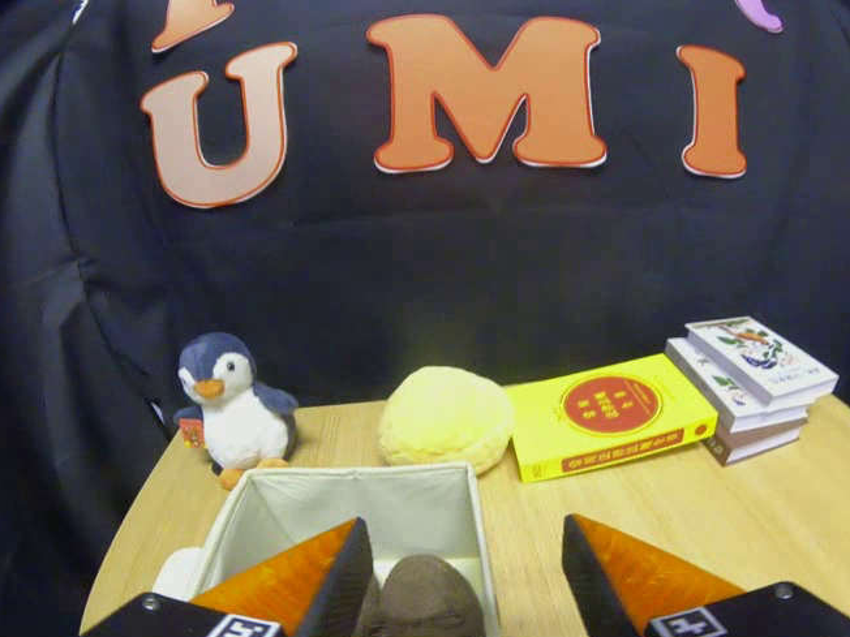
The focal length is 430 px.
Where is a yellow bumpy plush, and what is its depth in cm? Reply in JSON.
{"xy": [446, 422], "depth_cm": 44.0}
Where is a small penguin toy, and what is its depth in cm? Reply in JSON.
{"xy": [243, 409], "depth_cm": 48.5}
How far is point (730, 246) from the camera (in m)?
0.691
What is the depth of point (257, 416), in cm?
49.9
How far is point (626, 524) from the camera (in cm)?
40.5
